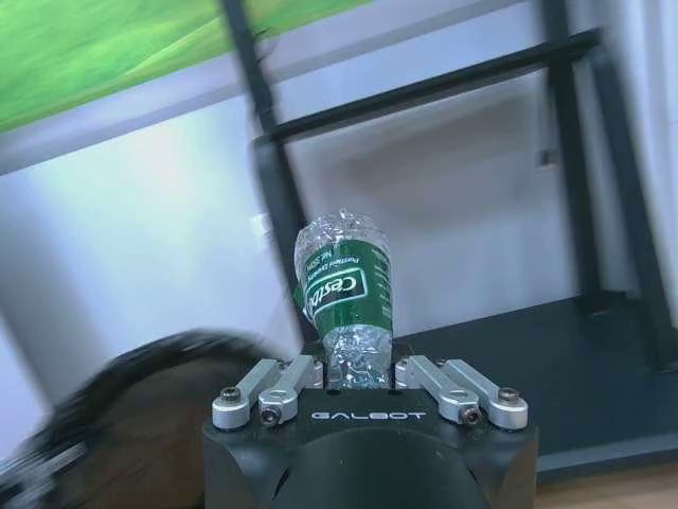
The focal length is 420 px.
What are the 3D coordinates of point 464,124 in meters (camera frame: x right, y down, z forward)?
(0.266, -0.272, 0.849)

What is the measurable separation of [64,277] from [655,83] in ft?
4.307

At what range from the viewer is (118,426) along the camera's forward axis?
36.3cm

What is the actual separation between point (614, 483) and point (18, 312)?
1.346 metres

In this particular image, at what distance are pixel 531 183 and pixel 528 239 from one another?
120mm

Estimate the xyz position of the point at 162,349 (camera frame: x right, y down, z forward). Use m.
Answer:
(-0.150, 0.080, 0.359)

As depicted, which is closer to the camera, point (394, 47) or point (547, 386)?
point (547, 386)

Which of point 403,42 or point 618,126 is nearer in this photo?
point 618,126

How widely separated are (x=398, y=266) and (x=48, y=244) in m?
0.866

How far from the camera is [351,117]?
23.28 inches

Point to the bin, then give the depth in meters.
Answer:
(126,423), 0.367 meters

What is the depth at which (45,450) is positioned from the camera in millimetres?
318

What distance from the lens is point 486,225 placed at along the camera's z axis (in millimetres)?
906

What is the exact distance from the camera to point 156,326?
1066mm

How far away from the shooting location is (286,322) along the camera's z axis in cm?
102.0

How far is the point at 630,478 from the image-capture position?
573mm

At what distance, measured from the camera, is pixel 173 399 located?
15.12 inches

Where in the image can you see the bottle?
(345, 284)
